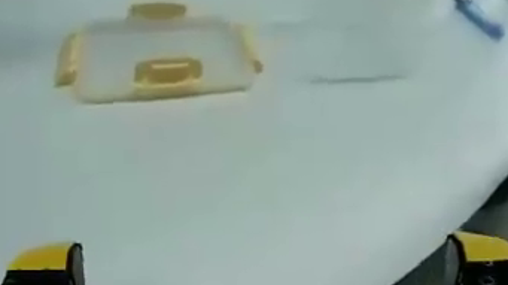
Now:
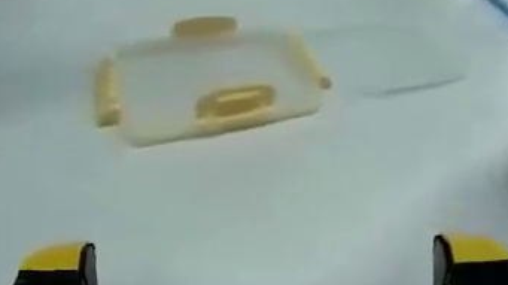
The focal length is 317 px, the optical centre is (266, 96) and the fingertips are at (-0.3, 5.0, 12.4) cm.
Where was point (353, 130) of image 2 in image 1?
[280, 108]
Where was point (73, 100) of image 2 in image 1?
[40, 63]
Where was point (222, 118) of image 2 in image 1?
[156, 84]
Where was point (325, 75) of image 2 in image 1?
[258, 59]
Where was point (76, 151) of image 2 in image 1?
[36, 104]
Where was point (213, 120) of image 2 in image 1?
[148, 85]
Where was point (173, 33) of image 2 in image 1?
[129, 13]
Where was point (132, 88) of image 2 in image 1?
[89, 56]
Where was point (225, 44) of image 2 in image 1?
[175, 26]
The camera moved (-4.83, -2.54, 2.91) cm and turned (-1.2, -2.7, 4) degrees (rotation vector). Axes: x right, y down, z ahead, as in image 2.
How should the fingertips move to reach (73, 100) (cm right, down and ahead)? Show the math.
Same point in image 1: (40, 63)
Lens distortion: too large to triangulate
Estimated depth ~ 23.1 cm
Right of the camera ~ -16.2 cm
Down from the camera ~ 0.4 cm
From the fingertips = (right, down, depth) - fingertips = (-16.2, 0.4, 23.1) - (-0.3, 5.0, 12.4) = (-15.9, -4.6, 10.7) cm
If I closed now, would that point be between the fingertips? no
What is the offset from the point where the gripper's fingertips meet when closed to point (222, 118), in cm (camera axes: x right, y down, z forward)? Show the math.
Same point in image 1: (156, 84)
Lens distortion: too large to triangulate
Estimated depth ~ 23.2 cm
Right of the camera = (x - centre x) * depth / focal length = (222 - 266) * 23.2 / 317 = -3.2 cm
Down from the camera = (y - centre y) * depth / focal length = (118 - 96) * 23.2 / 317 = 1.6 cm
From the fingertips = (right, down, depth) - fingertips = (-3.2, 1.6, 23.2) - (-0.3, 5.0, 12.4) = (-2.9, -3.4, 10.8) cm
If I closed now, would that point be between the fingertips? no
